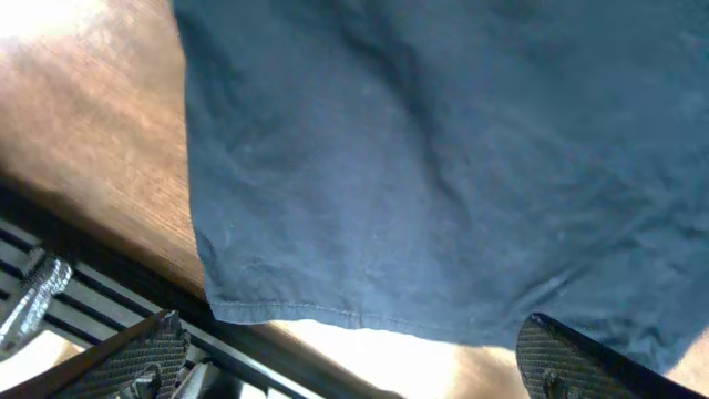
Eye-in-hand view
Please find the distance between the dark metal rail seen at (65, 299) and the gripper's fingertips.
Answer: 19.4 centimetres
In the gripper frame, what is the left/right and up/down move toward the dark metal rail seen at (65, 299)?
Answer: left: 16.2 centimetres / down: 6.5 centimetres
